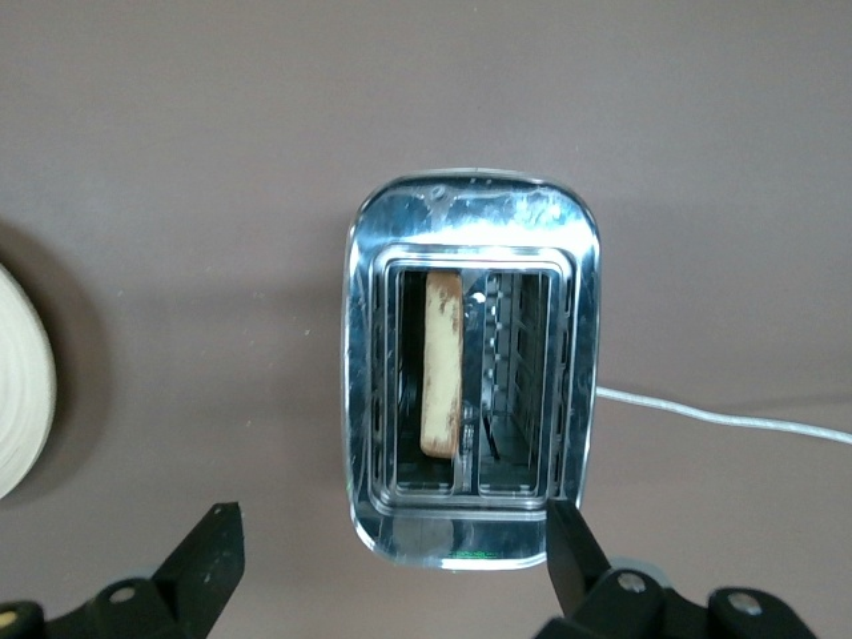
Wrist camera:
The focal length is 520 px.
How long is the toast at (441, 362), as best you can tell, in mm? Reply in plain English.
Estimated 112 millimetres.
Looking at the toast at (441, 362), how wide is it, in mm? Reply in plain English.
Close to 22 millimetres.
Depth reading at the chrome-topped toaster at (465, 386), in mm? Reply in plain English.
Depth: 314 millimetres.
